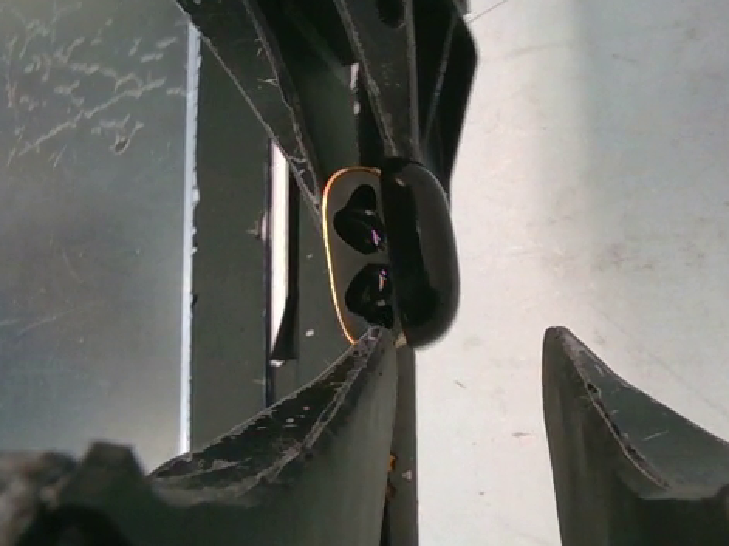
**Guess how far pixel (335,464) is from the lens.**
That's 8.7 centimetres.

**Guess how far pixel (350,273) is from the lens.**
That's 19.4 centimetres.

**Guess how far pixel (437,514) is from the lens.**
That's 34.0 centimetres.

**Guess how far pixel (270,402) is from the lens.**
That's 39.7 centimetres.

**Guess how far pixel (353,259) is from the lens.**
That's 19.5 centimetres.

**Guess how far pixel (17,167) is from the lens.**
That's 54.2 centimetres.

